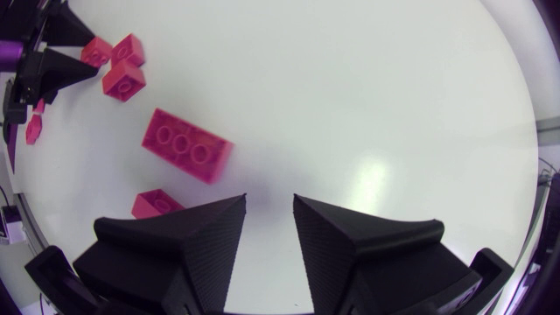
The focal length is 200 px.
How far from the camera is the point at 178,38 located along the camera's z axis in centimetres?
15.4

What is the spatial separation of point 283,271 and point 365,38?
215 millimetres

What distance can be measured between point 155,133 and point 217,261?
0.10 meters

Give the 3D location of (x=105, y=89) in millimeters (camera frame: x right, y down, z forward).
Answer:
(-144, -50, 121)

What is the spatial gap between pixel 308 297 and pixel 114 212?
0.20 metres

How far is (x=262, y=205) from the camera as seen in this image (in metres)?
0.14

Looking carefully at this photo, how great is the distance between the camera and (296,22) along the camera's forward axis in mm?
152

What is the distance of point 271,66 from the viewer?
149 mm

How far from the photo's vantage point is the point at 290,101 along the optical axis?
0.15 m

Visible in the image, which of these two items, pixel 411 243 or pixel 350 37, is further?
pixel 350 37

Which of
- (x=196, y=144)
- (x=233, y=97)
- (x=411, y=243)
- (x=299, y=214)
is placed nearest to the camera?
(x=411, y=243)

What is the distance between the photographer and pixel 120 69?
121mm

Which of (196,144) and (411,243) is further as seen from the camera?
(196,144)

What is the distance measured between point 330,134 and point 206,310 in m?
0.13

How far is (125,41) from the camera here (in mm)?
135

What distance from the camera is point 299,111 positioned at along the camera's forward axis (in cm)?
14.6

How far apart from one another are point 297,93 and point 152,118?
0.11 metres

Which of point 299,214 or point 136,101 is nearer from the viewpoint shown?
point 299,214

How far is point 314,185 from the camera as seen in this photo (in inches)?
5.58

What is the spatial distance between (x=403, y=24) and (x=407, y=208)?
189 mm

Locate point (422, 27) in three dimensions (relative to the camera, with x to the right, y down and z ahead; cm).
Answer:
(17.3, -13.9, 14.9)

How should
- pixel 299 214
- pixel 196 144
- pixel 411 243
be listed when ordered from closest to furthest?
pixel 411 243 < pixel 299 214 < pixel 196 144

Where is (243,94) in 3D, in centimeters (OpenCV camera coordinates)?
(-2.2, -4.1, 14.8)
